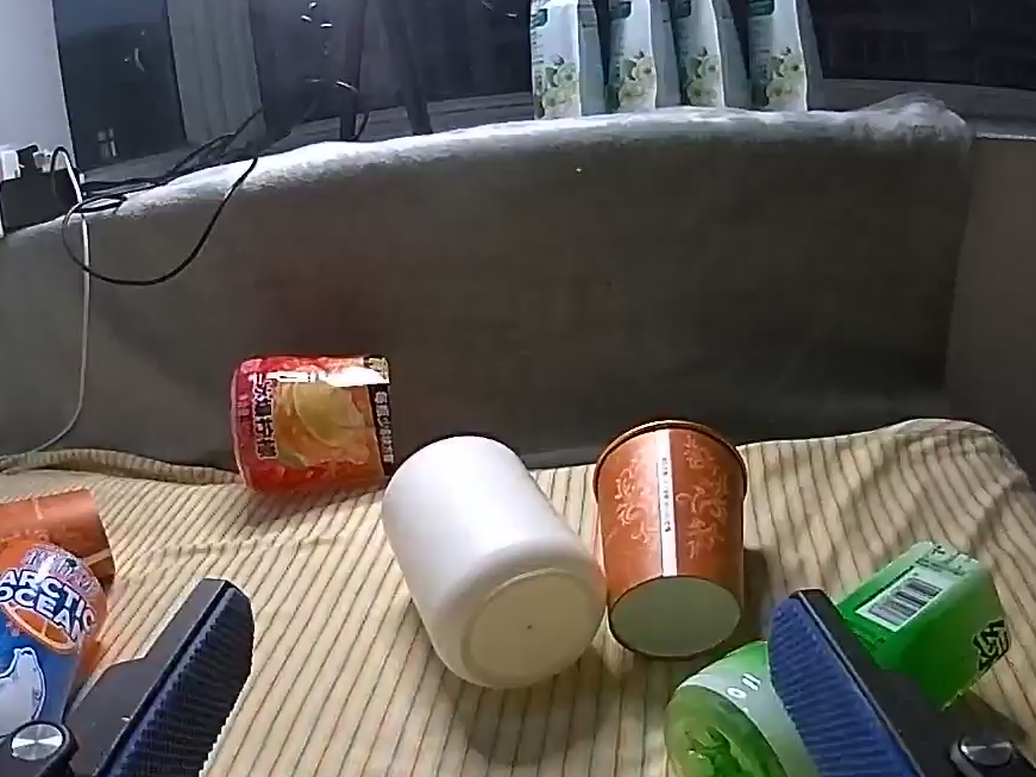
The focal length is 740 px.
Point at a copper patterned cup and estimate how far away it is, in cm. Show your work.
Pixel: (669, 484)
Edges: (601, 539), (742, 539)
Apparent size = 742 - 601 = 141 px
True size: about 5.7 cm
Distance = focal length * true size / apparent size = 740 * 5.7 / 141 = 29.9 cm
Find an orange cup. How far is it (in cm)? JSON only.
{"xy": [68, 522], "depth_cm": 34.8}
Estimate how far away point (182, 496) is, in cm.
45.4
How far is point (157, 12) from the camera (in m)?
1.046
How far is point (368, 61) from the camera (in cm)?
54.4
